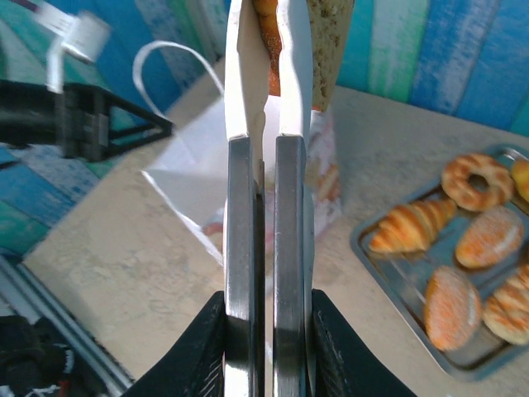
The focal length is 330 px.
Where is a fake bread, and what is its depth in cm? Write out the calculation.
Location: (487, 236)
Opposite edges: (477, 217), (499, 262)
Size in pixels = sqrt((499 - 477)^2 + (262 - 217)^2) = 50 px
Physical size: about 6.7 cm
Depth = focal length * physical size / size in pixels = 330 * 6.7 / 50 = 44.2 cm
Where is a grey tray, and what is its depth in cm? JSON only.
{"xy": [402, 272], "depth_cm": 50.1}
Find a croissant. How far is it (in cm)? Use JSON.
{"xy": [413, 227], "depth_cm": 48.6}
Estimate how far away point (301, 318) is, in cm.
7.8
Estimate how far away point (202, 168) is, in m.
0.42
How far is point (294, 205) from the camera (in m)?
0.08
